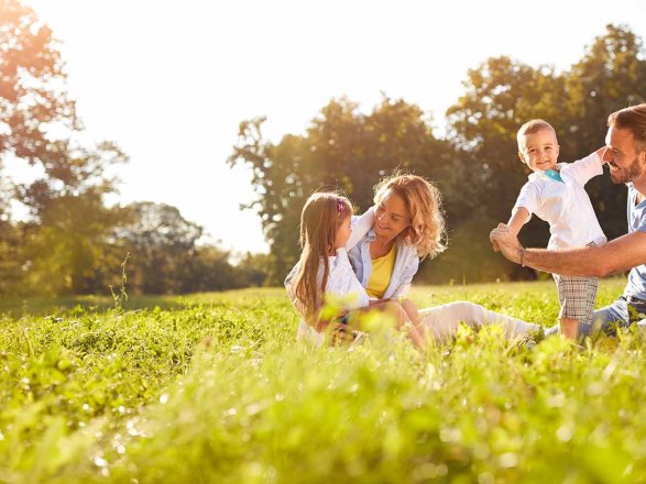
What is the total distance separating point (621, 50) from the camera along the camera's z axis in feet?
109

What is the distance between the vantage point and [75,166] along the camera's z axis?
3385 centimetres

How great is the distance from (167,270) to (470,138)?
3641cm

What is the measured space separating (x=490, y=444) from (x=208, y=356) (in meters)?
1.89

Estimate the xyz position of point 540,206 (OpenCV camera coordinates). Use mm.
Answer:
(2061, -339, 6798)

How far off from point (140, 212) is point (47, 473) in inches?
2848

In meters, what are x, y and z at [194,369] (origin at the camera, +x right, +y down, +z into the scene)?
(-0.68, 0.68, 3.98)

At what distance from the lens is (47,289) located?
119 ft

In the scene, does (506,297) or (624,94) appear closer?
(506,297)

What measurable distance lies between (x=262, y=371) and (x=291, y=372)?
521 mm

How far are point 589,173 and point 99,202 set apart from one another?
1215 inches

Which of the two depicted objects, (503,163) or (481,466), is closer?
(481,466)

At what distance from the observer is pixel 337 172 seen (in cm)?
3705

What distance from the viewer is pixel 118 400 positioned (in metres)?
3.53

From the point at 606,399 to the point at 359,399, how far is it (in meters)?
0.97

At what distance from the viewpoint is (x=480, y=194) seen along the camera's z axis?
110 feet

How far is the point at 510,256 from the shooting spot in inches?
222

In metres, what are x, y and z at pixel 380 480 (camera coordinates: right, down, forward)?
(0.17, 0.69, 2.13)

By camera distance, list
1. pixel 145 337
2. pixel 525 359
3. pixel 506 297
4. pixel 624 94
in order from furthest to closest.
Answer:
pixel 624 94 > pixel 506 297 > pixel 145 337 > pixel 525 359

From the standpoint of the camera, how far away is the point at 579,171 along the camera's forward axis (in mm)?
7025

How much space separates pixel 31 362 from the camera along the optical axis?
3534 millimetres

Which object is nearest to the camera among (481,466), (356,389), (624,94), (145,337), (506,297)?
(481,466)

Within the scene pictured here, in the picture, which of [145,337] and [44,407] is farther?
[145,337]
